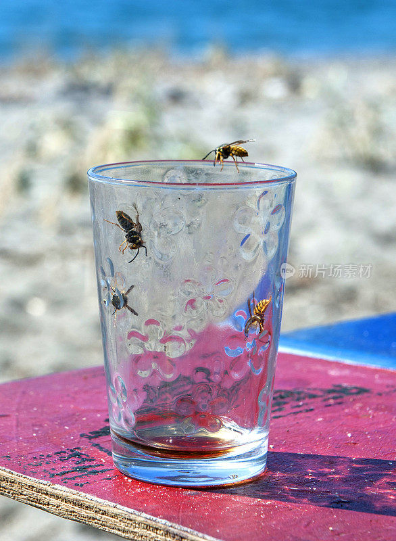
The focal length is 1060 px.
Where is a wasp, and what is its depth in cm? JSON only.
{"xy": [130, 231], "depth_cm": 33.4}
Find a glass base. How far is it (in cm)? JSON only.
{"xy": [190, 463], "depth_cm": 33.9}
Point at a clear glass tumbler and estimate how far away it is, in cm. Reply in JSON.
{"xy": [191, 312], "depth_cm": 33.8}
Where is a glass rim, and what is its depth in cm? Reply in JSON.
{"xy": [203, 186], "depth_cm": 32.7}
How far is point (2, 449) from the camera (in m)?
0.38
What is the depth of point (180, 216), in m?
0.33
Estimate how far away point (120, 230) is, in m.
0.34
